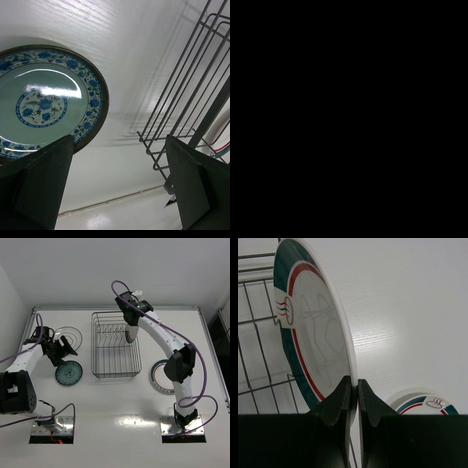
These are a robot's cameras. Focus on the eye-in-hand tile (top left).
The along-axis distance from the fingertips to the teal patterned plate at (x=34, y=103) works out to 0.058 metres.
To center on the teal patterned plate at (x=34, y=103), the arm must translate left.
